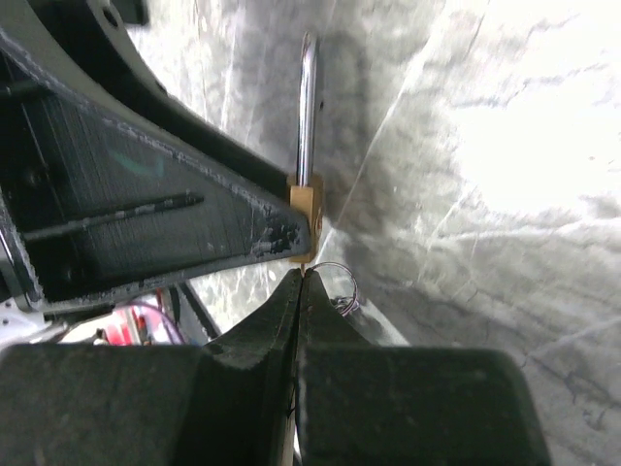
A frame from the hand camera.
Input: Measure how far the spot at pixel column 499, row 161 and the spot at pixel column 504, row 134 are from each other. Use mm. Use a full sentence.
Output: Between the spot at pixel column 499, row 161 and the spot at pixel column 504, row 134, the distance is 6 millimetres.
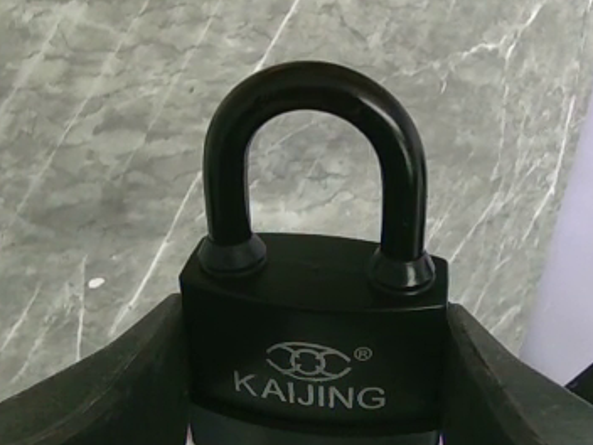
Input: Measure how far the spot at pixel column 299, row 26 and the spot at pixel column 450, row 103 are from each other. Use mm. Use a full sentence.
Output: Between the spot at pixel column 299, row 26 and the spot at pixel column 450, row 103, the distance is 169 millimetres.
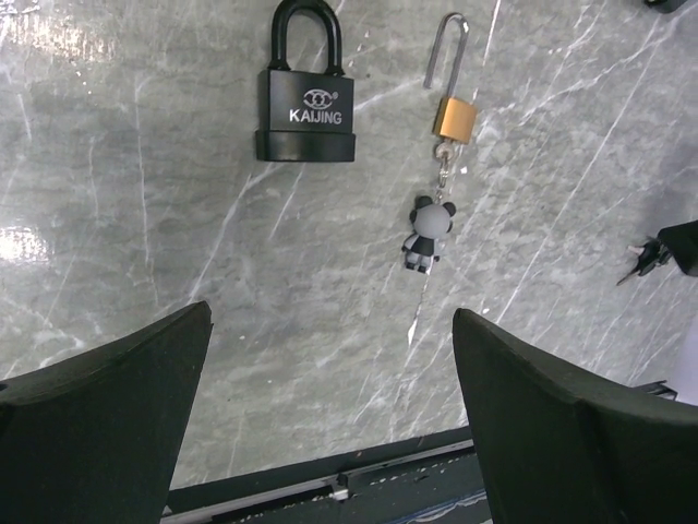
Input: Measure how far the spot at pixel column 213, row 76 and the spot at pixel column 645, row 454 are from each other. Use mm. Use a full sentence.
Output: Between the spot at pixel column 213, row 76 and the spot at pixel column 645, row 454, the distance is 240 millimetres.
